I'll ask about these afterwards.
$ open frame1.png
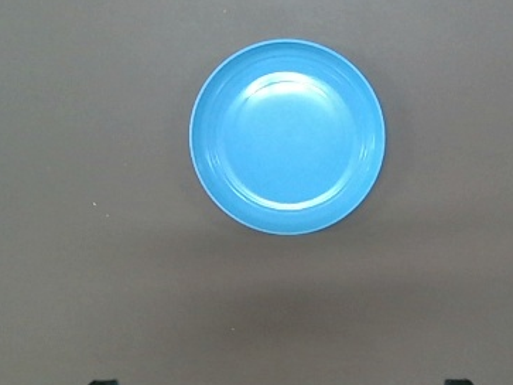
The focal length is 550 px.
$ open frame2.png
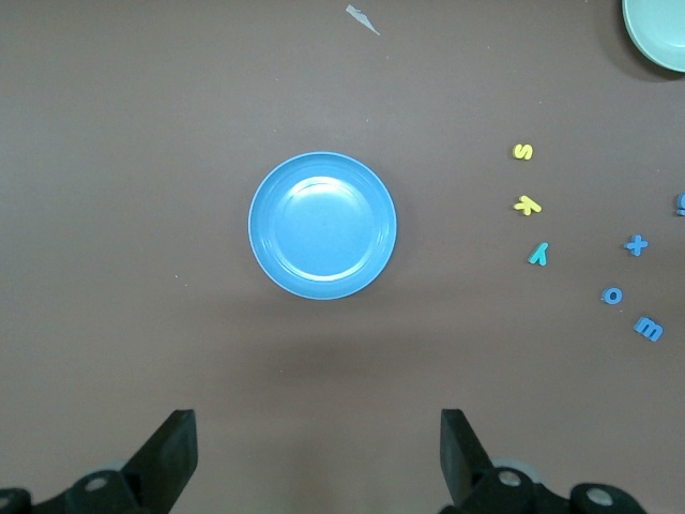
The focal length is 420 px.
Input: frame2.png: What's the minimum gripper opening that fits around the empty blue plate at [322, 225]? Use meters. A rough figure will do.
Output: 0.20
